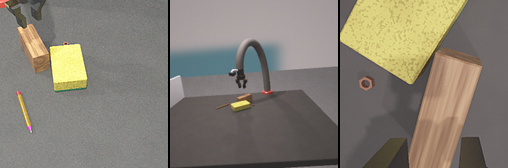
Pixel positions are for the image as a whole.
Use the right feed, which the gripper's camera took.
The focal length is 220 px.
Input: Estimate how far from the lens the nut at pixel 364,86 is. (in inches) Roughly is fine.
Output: 10
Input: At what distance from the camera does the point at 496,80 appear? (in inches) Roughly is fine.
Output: 9
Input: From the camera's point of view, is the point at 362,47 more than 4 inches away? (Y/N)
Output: Y
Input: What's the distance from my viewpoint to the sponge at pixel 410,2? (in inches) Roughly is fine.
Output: 7
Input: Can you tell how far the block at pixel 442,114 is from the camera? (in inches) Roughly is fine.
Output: 7
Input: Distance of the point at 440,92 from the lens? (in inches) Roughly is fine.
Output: 7
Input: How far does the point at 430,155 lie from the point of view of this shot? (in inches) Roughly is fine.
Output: 8
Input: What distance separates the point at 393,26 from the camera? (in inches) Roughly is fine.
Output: 8
